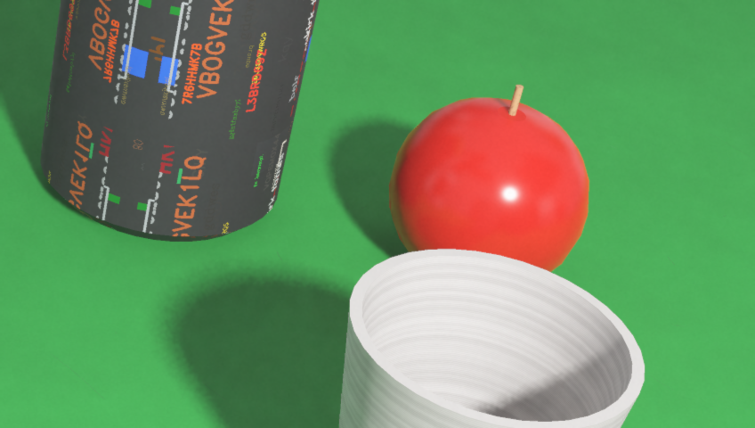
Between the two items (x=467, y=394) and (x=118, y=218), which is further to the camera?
(x=118, y=218)

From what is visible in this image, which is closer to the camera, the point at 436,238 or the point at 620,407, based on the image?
the point at 620,407

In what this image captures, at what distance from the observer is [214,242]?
56.3 centimetres

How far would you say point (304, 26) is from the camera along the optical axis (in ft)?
1.763

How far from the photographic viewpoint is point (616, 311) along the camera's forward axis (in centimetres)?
58.0

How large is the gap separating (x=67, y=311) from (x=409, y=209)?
115mm

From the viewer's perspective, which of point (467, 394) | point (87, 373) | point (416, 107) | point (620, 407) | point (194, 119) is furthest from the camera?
point (416, 107)

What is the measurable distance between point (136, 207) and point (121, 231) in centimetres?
1.5

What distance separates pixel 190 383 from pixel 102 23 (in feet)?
0.376

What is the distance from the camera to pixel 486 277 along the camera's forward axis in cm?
43.2

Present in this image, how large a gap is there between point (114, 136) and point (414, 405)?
7.64 inches

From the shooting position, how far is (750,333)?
1.925ft

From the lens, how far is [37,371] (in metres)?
0.484

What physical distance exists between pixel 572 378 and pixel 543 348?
0.038ft

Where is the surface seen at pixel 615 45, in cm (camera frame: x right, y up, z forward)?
(11.0, 7.8, 78.1)

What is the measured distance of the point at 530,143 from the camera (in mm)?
542

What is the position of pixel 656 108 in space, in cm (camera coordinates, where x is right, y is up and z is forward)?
(12.1, 4.6, 73.1)

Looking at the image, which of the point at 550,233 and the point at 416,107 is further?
the point at 416,107

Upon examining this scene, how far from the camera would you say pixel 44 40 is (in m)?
0.661

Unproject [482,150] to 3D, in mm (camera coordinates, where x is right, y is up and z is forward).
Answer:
(33, 20, 537)

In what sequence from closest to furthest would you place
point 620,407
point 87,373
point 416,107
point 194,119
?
1. point 620,407
2. point 87,373
3. point 194,119
4. point 416,107

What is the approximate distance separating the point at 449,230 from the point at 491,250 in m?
0.015

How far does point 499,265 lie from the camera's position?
430 millimetres
